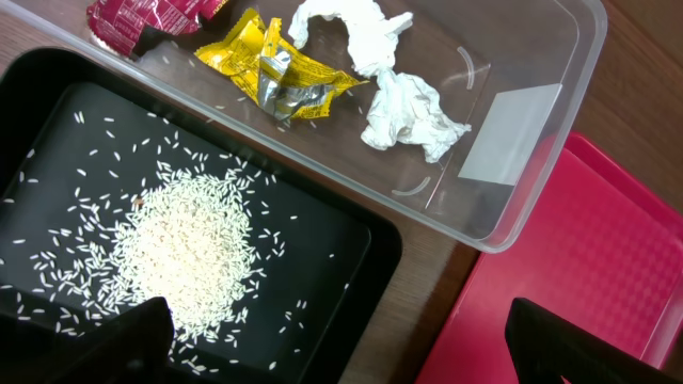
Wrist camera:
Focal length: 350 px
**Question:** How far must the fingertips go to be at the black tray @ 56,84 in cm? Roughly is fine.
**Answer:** about 24 centimetres

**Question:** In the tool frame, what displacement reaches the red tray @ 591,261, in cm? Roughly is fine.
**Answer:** 27 centimetres right, 16 centimetres down, 23 centimetres forward

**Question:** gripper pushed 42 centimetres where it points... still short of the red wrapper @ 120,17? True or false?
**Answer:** false

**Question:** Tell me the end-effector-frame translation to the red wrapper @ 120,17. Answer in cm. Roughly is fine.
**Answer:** 14 centimetres left, 8 centimetres up, 17 centimetres forward

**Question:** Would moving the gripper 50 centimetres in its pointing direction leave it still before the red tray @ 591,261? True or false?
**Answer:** false

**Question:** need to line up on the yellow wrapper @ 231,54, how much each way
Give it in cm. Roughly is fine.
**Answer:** 8 centimetres left, 5 centimetres up

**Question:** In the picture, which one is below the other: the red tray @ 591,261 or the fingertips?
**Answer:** the fingertips

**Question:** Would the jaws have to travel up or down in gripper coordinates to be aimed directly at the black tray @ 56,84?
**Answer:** up

